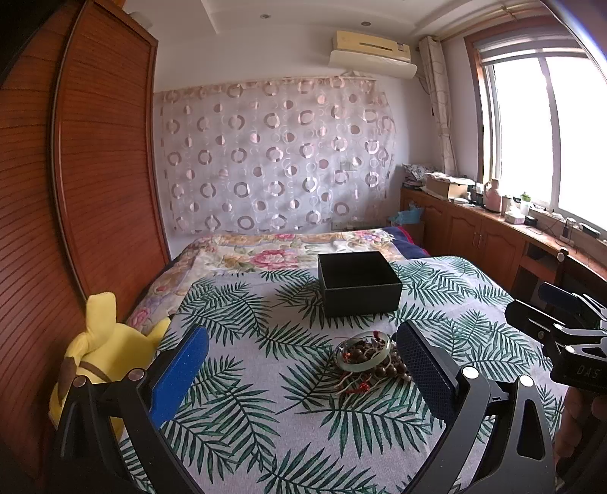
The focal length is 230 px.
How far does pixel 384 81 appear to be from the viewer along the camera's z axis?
1760mm

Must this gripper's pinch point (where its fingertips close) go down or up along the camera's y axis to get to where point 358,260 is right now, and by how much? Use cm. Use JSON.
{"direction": "up", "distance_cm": 3.1}

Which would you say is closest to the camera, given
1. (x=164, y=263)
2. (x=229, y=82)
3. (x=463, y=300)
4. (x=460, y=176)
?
(x=463, y=300)

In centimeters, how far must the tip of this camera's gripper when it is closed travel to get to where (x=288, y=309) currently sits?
27.1

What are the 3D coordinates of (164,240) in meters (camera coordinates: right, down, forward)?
(-0.853, -0.111, 1.254)

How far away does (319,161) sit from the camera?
2.05 meters

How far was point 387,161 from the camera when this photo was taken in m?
2.09

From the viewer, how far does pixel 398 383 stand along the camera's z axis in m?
0.24

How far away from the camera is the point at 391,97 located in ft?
6.03

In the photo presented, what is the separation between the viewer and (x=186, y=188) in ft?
6.49

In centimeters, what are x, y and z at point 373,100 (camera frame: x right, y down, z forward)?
(68.2, -154.5, 183.8)

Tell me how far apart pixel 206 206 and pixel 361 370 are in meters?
2.19

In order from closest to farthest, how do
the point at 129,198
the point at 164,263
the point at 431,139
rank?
the point at 129,198, the point at 164,263, the point at 431,139

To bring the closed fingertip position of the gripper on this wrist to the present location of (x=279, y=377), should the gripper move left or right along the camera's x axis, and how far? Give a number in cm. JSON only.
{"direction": "left", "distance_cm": 3.0}

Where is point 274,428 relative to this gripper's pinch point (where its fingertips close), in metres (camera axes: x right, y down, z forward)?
(-0.031, 0.148, 0.071)

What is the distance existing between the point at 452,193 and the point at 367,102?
1182 millimetres

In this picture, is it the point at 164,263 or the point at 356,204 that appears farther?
the point at 356,204

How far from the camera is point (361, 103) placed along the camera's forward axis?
1.84 metres

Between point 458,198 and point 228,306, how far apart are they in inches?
74.01

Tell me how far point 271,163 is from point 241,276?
1.77 metres

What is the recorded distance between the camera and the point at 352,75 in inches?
67.99

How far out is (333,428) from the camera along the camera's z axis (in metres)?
0.20

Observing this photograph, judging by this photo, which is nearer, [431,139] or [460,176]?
[460,176]

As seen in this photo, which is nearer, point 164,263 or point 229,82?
point 164,263

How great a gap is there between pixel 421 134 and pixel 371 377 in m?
2.58

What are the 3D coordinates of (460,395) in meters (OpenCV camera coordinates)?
(0.054, 0.047, 0.057)

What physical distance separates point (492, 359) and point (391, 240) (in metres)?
1.27
